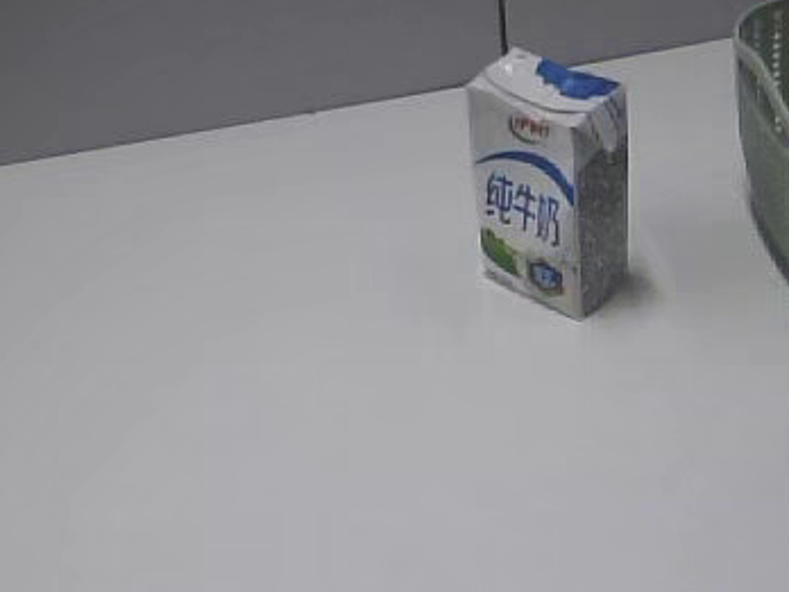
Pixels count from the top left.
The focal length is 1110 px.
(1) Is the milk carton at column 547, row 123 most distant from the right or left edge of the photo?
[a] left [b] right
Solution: [a] left
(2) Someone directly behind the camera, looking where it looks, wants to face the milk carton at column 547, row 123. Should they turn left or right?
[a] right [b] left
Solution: [a] right
